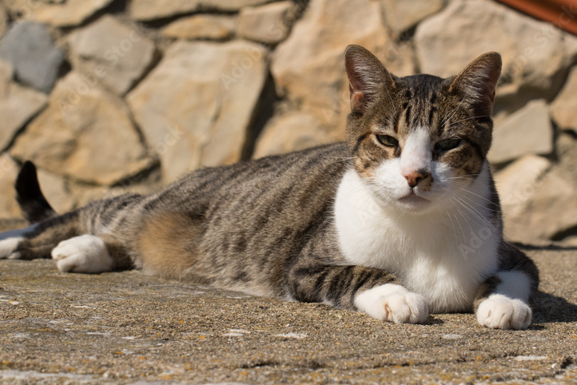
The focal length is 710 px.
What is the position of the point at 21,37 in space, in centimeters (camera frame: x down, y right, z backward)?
(-104, -179, -487)

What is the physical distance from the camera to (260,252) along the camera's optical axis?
112 inches

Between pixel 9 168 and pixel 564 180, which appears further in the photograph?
pixel 9 168

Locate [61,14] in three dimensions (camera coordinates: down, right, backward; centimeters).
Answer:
(-119, -151, -482)

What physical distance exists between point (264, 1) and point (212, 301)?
2644 mm

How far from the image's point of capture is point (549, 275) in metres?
3.01

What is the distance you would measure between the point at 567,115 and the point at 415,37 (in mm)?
1004

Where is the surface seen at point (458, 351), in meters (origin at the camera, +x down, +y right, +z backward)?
(0.39, 0.42, -1.72)

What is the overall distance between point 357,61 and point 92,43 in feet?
9.32

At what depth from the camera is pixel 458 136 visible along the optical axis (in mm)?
2276

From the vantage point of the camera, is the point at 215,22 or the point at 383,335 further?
the point at 215,22

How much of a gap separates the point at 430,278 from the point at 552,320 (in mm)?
395

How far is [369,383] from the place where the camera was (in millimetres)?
1471

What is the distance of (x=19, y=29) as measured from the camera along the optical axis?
4.87 meters

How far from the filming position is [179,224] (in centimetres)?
317

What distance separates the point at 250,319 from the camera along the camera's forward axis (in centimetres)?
213

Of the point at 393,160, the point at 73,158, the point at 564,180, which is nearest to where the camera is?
the point at 393,160

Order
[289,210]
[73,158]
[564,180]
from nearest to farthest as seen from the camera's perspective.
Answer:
[289,210], [564,180], [73,158]

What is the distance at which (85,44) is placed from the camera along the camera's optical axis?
479cm

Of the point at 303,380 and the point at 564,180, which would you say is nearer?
the point at 303,380

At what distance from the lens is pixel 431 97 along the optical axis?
2330 millimetres

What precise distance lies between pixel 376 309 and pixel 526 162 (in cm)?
237

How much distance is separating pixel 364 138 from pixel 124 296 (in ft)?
3.23
